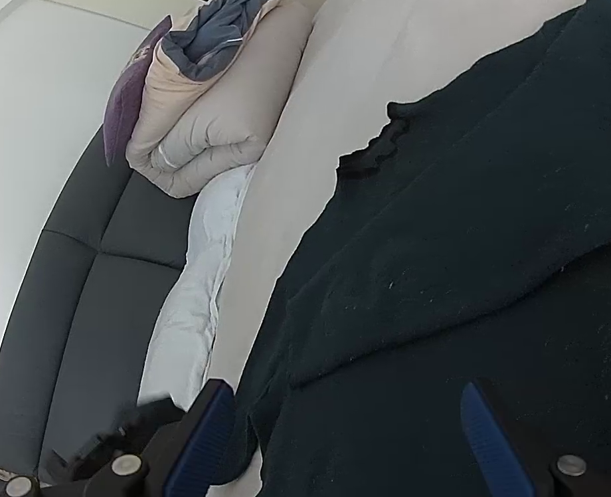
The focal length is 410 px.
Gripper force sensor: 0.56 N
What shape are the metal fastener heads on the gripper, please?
They are round.
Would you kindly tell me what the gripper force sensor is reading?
The gripper force sensor is reading 0.56 N.
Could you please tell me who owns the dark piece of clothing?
I'm sorry, but the photo doesn't show who owns it, so I can't tell.
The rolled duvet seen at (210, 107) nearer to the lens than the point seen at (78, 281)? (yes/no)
yes
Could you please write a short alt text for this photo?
A robot gripper's view of a dark garment spread out on a bed, with bedding piled near a padded headboard.
